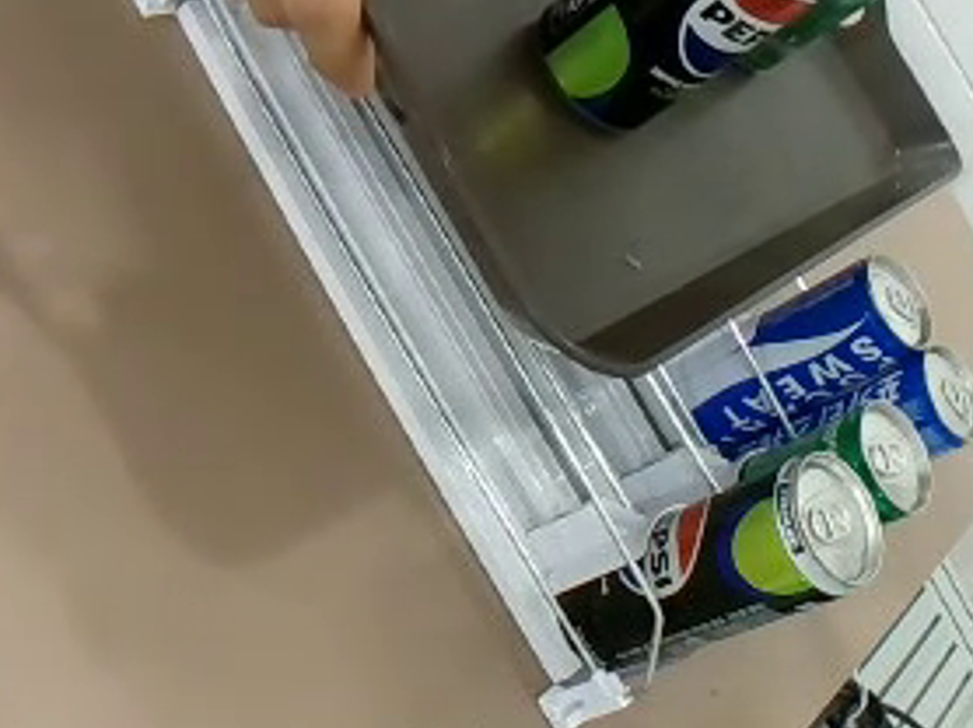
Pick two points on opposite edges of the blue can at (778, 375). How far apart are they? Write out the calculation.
True size ≈ 13.3 cm
Endpoints: (693, 418), (924, 302)
Size in pixels = √((924 - 693)² + (418 - 302)²) = 258 px
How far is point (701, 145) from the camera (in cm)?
53.1
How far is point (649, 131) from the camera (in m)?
0.505
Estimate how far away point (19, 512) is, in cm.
39.2
